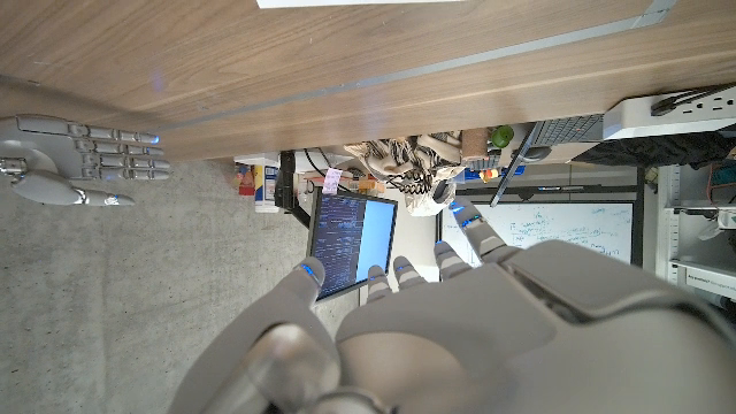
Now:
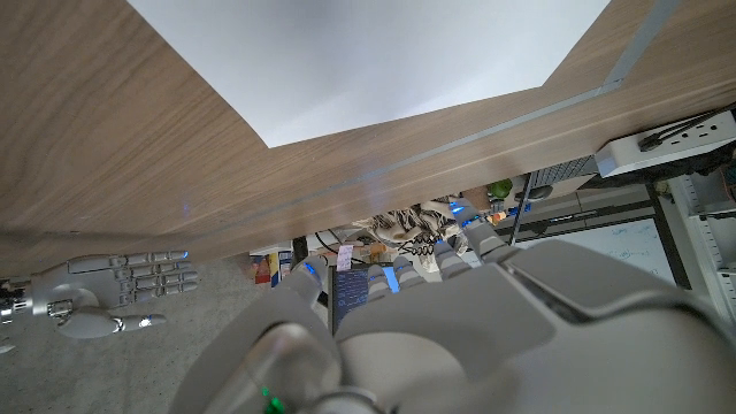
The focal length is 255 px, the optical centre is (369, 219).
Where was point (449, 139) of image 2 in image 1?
[463, 52]
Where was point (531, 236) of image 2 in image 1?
[517, 200]
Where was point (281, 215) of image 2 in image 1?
[269, 115]
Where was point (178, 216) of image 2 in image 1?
[154, 89]
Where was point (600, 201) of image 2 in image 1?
[590, 179]
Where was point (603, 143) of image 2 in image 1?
[617, 100]
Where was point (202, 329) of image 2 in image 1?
[182, 227]
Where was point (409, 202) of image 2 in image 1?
[406, 132]
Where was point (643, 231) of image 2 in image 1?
[619, 214]
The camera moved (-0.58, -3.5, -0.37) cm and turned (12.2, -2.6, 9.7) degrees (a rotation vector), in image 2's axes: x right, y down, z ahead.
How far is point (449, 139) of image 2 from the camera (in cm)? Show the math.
In image 1: (463, 52)
Lens distortion: small, but non-square pixels can throw off triangulation
Depth ≈ 32.4 cm
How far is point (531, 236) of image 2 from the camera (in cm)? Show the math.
In image 1: (517, 200)
Lens distortion: small
Without the rotation = (517, 200) rotated by (-12.2, 2.6, -9.7) degrees = (531, 228)
Shift in y = 228 − 236 = -8 px, too small to triangulate
Depth ≈ 179.2 cm
